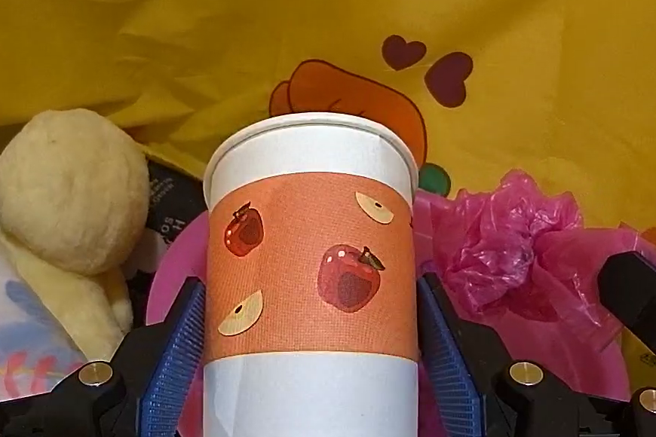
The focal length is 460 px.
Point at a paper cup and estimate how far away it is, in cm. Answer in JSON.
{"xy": [309, 290], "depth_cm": 9.6}
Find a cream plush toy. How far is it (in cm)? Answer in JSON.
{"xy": [68, 190], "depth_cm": 30.5}
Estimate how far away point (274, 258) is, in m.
0.10
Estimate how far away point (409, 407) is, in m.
0.09
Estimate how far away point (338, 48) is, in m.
0.39
